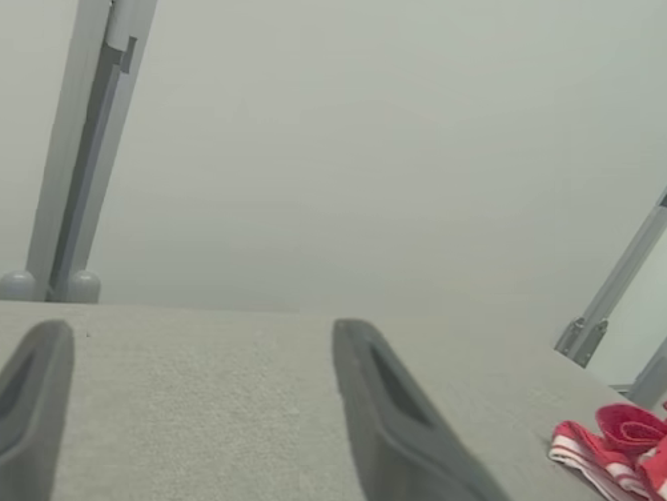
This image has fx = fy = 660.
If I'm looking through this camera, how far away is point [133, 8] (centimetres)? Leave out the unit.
57.0

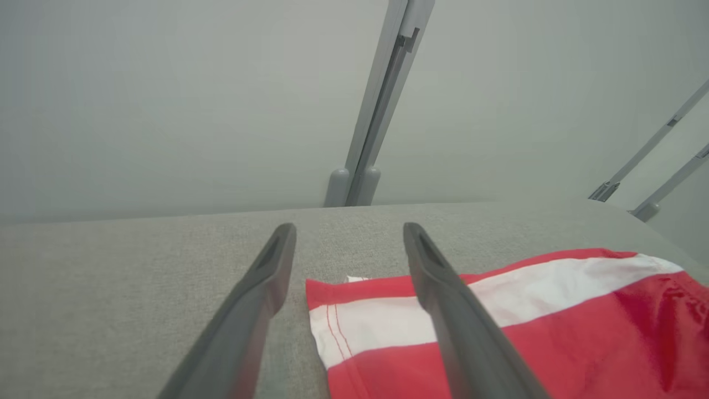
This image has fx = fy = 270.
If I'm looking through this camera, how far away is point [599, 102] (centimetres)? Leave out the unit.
63.0

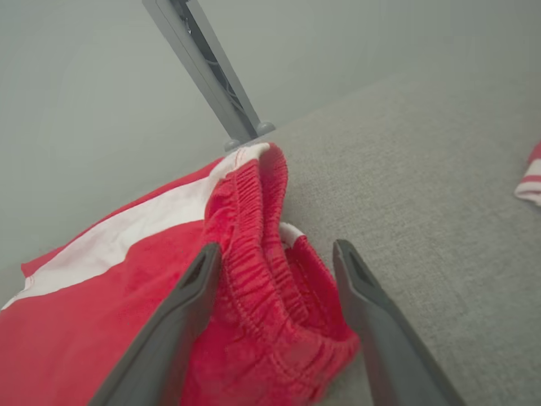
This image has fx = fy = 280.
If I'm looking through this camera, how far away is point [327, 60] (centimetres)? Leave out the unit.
47.4

